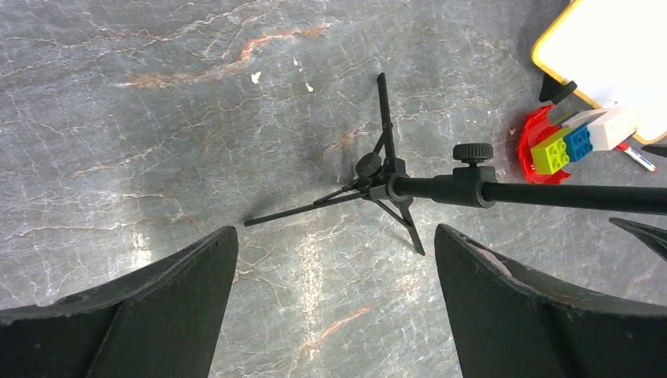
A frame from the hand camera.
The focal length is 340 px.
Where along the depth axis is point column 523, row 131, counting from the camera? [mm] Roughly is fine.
I'd say 396 mm.
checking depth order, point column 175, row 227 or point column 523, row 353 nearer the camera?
Point column 523, row 353 is closest.
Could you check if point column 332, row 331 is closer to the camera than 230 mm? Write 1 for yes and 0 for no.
0
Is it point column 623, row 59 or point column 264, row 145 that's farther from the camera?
Point column 623, row 59 is deeper.
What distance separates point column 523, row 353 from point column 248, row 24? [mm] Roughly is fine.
288 mm or so.
